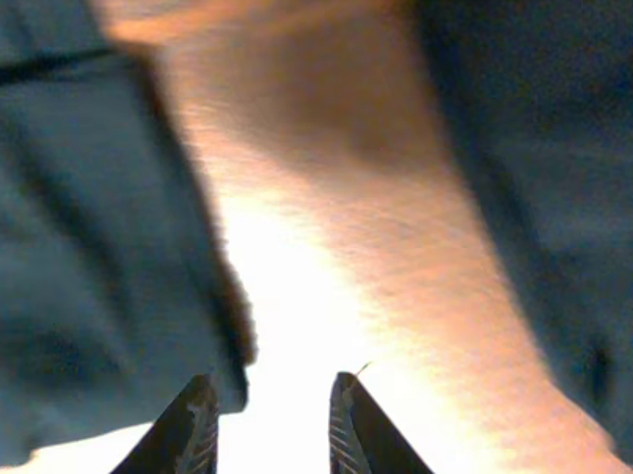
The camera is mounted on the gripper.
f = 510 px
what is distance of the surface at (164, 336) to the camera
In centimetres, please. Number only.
15.7
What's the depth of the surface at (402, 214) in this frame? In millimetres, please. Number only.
150
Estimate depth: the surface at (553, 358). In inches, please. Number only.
6.1
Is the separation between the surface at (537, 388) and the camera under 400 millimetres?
Yes.
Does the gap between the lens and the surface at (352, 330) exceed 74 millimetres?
Yes.
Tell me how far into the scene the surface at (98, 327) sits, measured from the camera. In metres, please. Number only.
0.155
